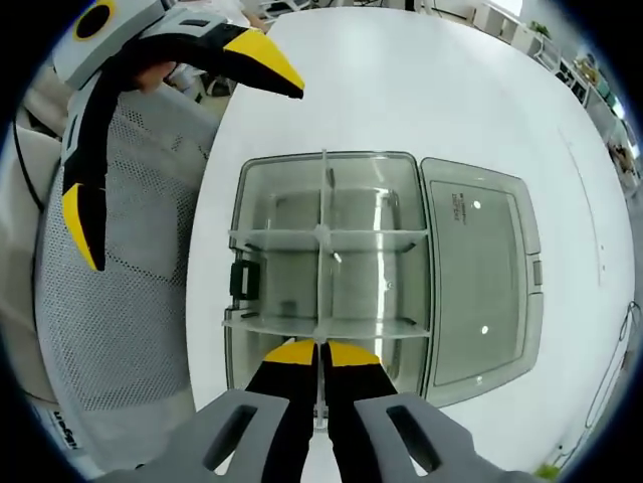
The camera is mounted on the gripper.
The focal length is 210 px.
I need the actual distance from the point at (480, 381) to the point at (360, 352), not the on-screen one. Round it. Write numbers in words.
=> Four inches
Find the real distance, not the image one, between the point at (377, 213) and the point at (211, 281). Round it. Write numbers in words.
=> Six inches
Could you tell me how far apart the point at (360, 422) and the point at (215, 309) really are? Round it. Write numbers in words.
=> Six inches
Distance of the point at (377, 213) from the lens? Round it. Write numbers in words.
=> Six inches
